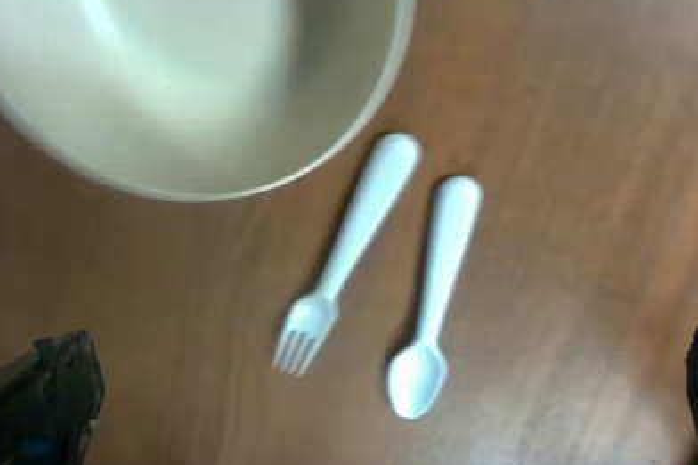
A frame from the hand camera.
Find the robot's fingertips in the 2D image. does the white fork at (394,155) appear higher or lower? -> higher
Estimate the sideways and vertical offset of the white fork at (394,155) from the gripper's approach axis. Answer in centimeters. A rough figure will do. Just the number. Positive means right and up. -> (1, -5)
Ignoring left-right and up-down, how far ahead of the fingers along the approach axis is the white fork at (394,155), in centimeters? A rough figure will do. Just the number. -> 19
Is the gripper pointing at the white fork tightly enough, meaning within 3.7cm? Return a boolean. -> false
